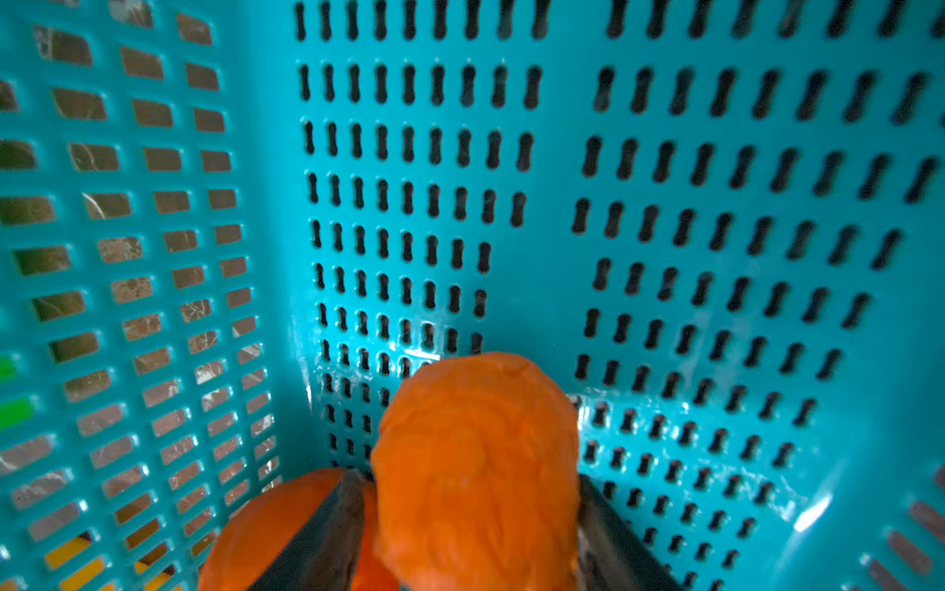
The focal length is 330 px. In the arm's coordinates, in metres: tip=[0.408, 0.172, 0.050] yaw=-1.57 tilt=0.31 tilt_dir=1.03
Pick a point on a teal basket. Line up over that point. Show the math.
Teal basket: at (313, 195)
Going straight down, the gripper lands at: (485, 418)
Error right in the image ~ -0.063 m
Error up in the image ~ 0.073 m
Image right, in the arm's axes = (cos(yaw), sin(yaw)) = (cos(-1.57), sin(-1.57)) = (0.001, -1.000)
Image up, in the arm's axes = (-sin(yaw), cos(yaw)) = (1.000, 0.001)
Move = error right * image right + error up * image up = -0.063 * (0.001, -1.000) + 0.073 * (1.000, 0.001) = (0.073, 0.063) m
New position = tip + move = (0.408, 0.172) + (0.073, 0.063) = (0.481, 0.235) m
Distance to move = sqrt(0.073**2 + 0.063**2) = 0.096 m
Lined up to begin with (within 0.02 m)? 0.096 >= 0.02, so no
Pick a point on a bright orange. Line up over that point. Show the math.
Bright orange: at (474, 460)
Going straight down, the gripper lands at: (485, 418)
Error right in the image ~ 0.006 m (measured parallel to the ground, though from here the point appears left of the landing spot)
Error up in the image ~ 0.023 m (measured parallel to the ground, though from here the point appears below the landing spot)
Image right, in the arm's axes = (cos(yaw), sin(yaw)) = (cos(-1.57), sin(-1.57)) = (0.001, -1.000)
Image up, in the arm's axes = (-sin(yaw), cos(yaw)) = (1.000, 0.001)
Move = error right * image right + error up * image up = 0.006 * (0.001, -1.000) + 0.023 * (1.000, 0.001) = (0.023, -0.006) m
New position = tip + move = (0.408, 0.172) + (0.023, -0.006) = (0.431, 0.166) m
Distance to move = sqrt(0.023**2 + (-0.006)**2) = 0.024 m
Lined up to begin with (within 0.02 m)? 0.024 >= 0.02, so no
